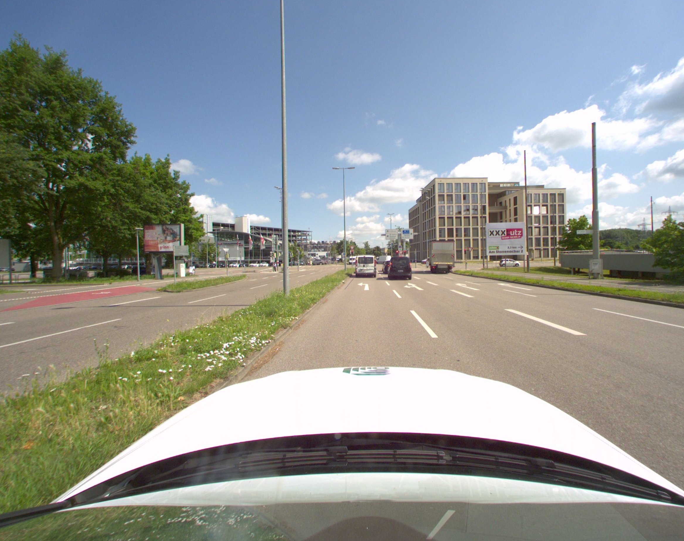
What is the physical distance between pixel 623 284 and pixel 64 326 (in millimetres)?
22215

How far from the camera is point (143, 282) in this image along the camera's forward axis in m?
26.1

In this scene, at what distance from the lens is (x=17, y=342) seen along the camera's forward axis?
6.43 m

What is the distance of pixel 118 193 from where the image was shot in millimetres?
27209

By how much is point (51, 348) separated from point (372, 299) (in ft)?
27.7

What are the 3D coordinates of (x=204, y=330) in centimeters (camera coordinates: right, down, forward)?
(-254, 111, 561)

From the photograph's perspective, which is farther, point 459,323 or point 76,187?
point 76,187

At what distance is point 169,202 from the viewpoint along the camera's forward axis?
120 feet

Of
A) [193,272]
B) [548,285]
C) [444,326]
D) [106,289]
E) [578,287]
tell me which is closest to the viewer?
[444,326]

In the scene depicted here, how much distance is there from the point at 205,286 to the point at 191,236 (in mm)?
22606

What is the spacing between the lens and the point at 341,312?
8400 mm

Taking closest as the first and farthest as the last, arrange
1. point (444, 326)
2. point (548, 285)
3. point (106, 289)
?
point (444, 326)
point (548, 285)
point (106, 289)

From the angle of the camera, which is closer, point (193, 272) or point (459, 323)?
point (459, 323)

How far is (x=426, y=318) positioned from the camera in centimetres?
721

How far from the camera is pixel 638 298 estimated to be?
9.59 m

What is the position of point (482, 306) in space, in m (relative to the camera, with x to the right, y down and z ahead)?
(4.53, 1.15, 8.89)

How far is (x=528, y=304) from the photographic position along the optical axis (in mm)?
9296

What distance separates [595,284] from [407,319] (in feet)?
46.1

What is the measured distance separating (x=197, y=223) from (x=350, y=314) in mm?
43332

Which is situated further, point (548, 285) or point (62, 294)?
point (62, 294)

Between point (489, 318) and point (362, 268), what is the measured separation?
18.2 meters

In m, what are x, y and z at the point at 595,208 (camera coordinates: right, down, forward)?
(15.97, -3.87, 16.67)

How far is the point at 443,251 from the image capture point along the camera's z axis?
31345mm
